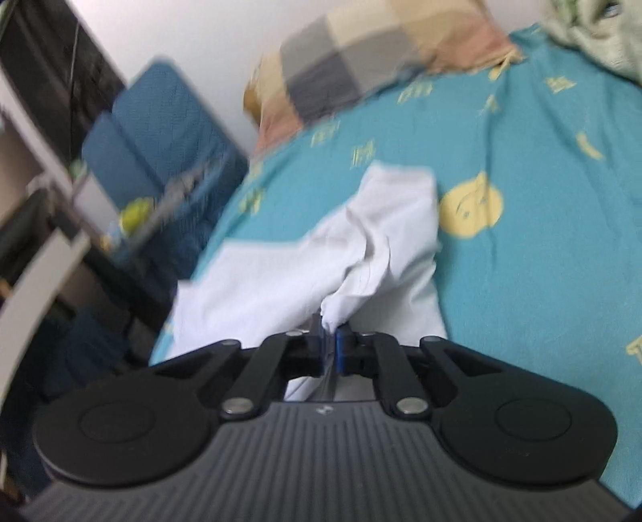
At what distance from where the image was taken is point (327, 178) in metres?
0.42

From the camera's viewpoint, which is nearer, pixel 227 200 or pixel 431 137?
pixel 431 137

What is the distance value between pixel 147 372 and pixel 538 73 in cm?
59.8

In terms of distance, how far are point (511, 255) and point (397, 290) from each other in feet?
0.33

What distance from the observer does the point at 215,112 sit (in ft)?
3.41

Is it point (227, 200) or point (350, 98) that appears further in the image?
point (227, 200)

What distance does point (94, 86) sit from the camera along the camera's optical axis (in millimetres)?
1003

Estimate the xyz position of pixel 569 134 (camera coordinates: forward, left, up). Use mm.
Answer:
(226, -267, 125)

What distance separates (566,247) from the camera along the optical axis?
159 millimetres

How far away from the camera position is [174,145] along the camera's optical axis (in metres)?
1.05

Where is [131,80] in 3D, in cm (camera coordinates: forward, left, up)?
(93.1, 84.3, 72.9)

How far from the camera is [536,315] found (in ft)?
0.47

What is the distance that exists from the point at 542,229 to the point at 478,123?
0.670 feet

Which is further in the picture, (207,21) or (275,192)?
(207,21)

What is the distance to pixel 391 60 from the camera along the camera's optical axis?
0.58m

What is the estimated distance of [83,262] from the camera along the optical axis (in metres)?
0.55

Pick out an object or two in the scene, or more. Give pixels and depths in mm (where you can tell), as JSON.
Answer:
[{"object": "turquoise bedsheet", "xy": [542, 281], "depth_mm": 155}, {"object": "checked pillow", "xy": [361, 68], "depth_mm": 613}, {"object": "white shirt", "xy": [305, 265]}]

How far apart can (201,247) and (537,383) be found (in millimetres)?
952
